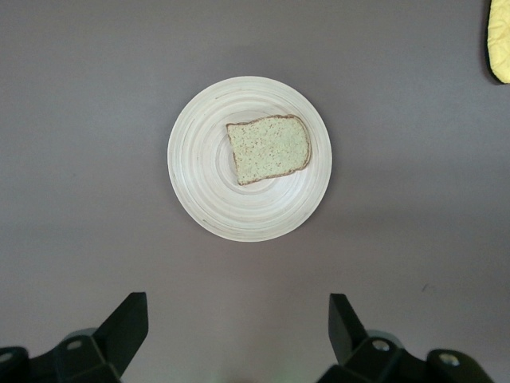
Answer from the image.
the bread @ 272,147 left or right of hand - Right.
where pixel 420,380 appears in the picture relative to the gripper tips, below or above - Below.
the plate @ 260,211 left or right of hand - Right.
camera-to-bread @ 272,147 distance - 57 cm.
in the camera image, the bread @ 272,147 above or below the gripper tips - Above.
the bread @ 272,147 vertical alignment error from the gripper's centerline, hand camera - Up by 11 cm.
